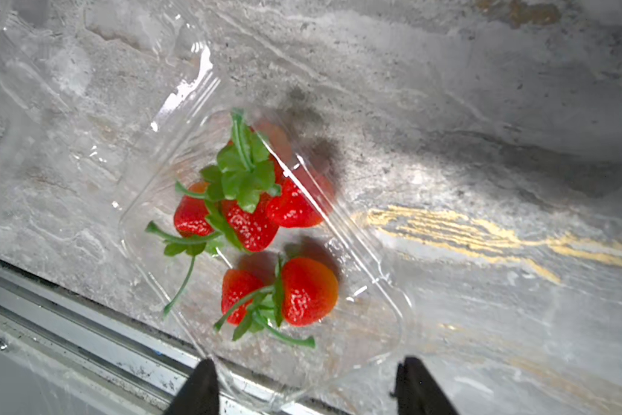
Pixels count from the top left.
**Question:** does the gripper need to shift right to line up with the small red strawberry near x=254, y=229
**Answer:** nope

